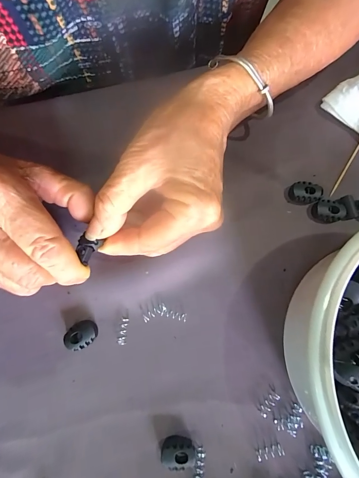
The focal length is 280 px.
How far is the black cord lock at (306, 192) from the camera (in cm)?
21.7
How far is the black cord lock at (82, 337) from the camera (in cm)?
19.2
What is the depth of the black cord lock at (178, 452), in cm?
17.8
